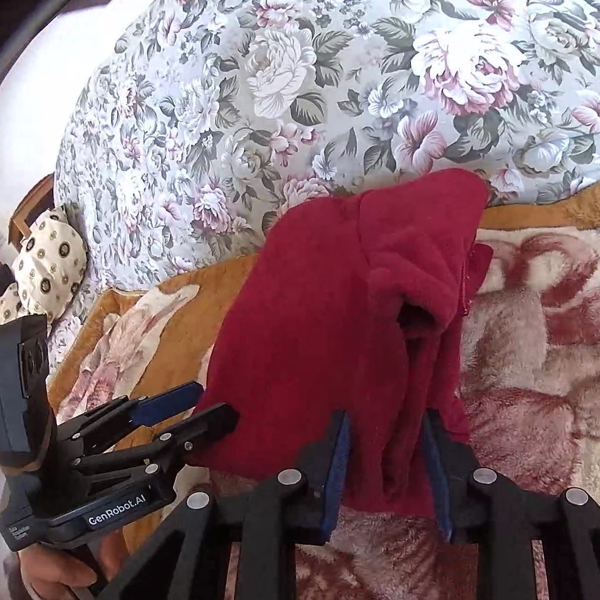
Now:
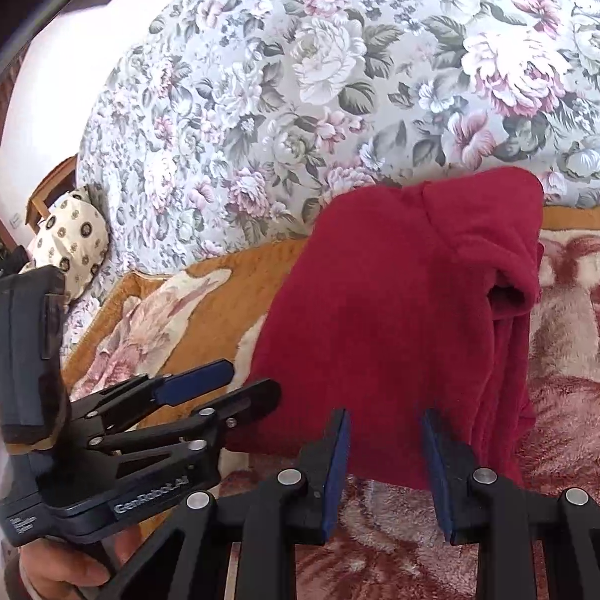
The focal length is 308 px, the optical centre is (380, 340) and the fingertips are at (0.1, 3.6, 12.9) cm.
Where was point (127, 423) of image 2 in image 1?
[108, 443]
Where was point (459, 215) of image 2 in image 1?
[386, 228]
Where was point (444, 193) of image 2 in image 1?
[377, 204]
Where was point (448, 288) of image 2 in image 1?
[364, 308]
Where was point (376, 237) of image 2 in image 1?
[307, 255]
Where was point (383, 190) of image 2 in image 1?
[329, 202]
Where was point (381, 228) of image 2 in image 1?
[314, 245]
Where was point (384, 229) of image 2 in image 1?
[316, 246]
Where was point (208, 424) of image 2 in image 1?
[166, 449]
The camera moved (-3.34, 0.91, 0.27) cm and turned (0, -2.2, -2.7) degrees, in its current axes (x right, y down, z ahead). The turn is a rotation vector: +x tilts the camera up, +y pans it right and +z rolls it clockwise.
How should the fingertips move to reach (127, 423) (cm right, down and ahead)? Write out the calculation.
Same point in image 1: (108, 443)
Lens distortion: too large to triangulate
Depth by eye ≈ 13.5 cm
Right of the camera ≈ -15.4 cm
Down from the camera ≈ 5.0 cm
From the fingertips = (right, down, depth) − fingertips = (-15.4, 5.0, 13.5) − (0.1, 3.6, 12.9) = (-15.5, 1.4, 0.6) cm
If I closed now, would that point be between the fingertips? no
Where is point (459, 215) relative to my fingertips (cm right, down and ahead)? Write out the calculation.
Same point in image 1: (386, 228)
Lens distortion: too large to triangulate
Depth by eye ≈ 16.7 cm
Right of the camera ≈ 4.7 cm
Down from the camera ≈ -7.4 cm
From the fingertips = (right, down, depth) − fingertips = (4.7, -7.4, 16.7) − (0.1, 3.6, 12.9) = (4.6, -11.0, 3.8) cm
If I closed now, would that point be between the fingertips? no
